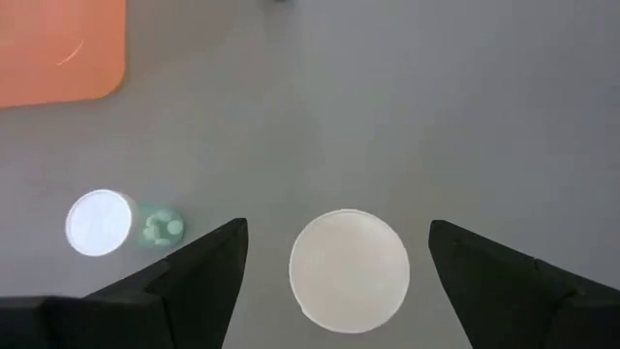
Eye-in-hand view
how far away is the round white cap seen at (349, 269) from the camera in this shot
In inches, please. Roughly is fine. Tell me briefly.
About 5 inches.
